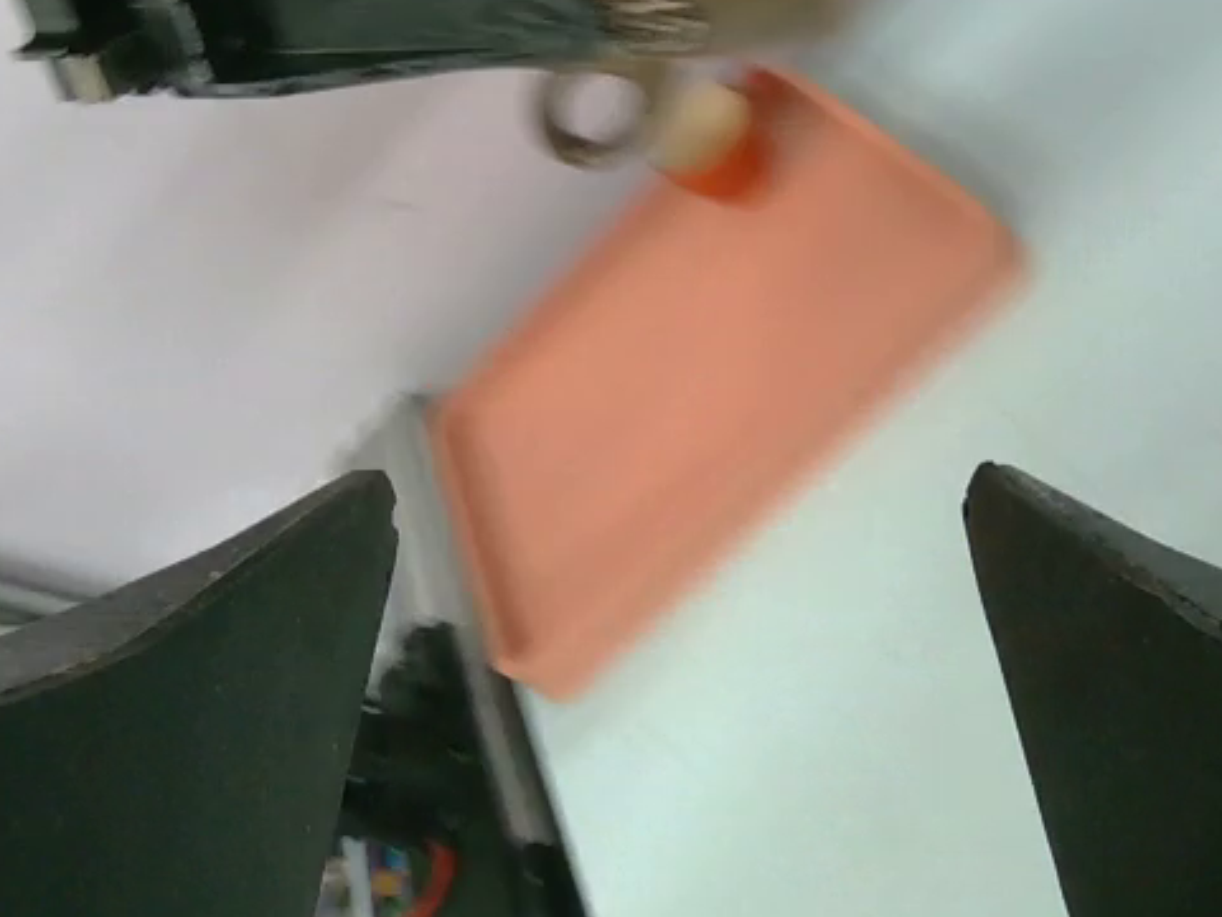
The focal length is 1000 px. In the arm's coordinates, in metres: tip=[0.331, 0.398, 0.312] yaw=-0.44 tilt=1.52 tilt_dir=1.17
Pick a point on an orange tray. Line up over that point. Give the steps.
Orange tray: at (702, 361)
Where the gripper would land: (1175, 819)
Gap right in the image ≈ -0.181 m
Gap up in the image ≈ 0.261 m
Image right, in the arm's axes = (cos(yaw), sin(yaw)) = (cos(-0.44), sin(-0.44)) = (0.905, -0.426)
Image up, in the arm's axes = (-sin(yaw), cos(yaw)) = (0.426, 0.905)
Move = gap right * image right + gap up * image up = -0.181 * (0.905, -0.426) + 0.261 * (0.426, 0.905) = (-0.053, 0.313) m
New position = tip + move = (0.331, 0.398) + (-0.053, 0.313) = (0.278, 0.711) m
Distance to move = sqrt((-0.053)^2 + 0.313^2) = 0.317 m
Lined up before the move (within 0.02 m)? 0.317 >= 0.02, so no
